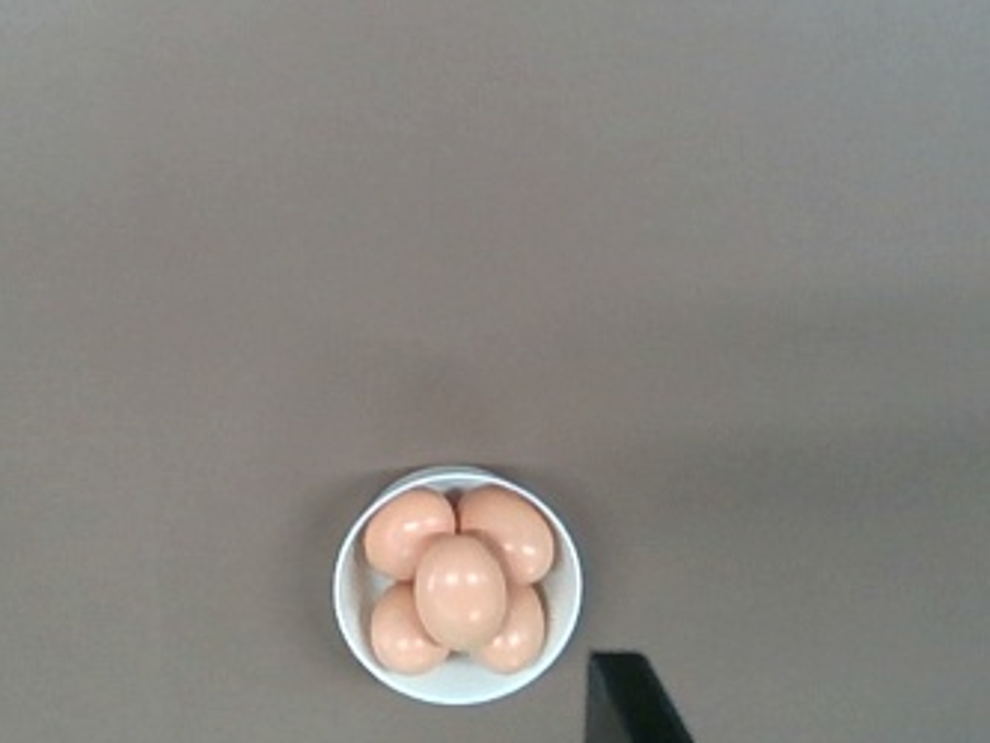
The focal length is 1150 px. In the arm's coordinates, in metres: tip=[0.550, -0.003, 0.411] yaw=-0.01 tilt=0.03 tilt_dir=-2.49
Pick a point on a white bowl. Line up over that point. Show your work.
White bowl: at (462, 682)
Spot straight below the gripper: (325, 265)
Gap right in the image ~ 0.065 m
Gap up in the image ~ -0.201 m
Image right, in the arm's axes = (cos(yaw), sin(yaw)) = (cos(-0.01), sin(-0.01)) = (1.000, -0.010)
Image up, in the arm's axes = (-sin(yaw), cos(yaw)) = (0.010, 1.000)
Move = gap right * image right + gap up * image up = 0.065 * (1.000, -0.010) + (-0.201) * (0.010, 1.000) = (0.063, -0.202) m
New position = tip + move = (0.550, -0.003) + (0.063, -0.202) = (0.613, -0.205) m
Distance to move = sqrt(0.063**2 + (-0.202)**2) = 0.212 m
Lined up before the move (within 0.02 m)? 0.212 >= 0.02, so no
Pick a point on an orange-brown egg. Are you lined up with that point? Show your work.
Orange-brown egg: at (462, 581)
Spot straight below the gripper: (325, 265)
Gap right in the image ~ 0.061 m
Gap up in the image ~ -0.134 m
Image right, in the arm's axes = (cos(yaw), sin(yaw)) = (cos(-0.01), sin(-0.01)) = (1.000, -0.010)
Image up, in the arm's axes = (-sin(yaw), cos(yaw)) = (0.010, 1.000)
Move = gap right * image right + gap up * image up = 0.061 * (1.000, -0.010) + (-0.134) * (0.010, 1.000) = (0.060, -0.135) m
New position = tip + move = (0.550, -0.003) + (0.060, -0.135) = (0.610, -0.138) m
Distance to move = sqrt(0.060**2 + (-0.135)**2) = 0.148 m
Lined up (within 0.02 m)? 0.148 >= 0.02, so no
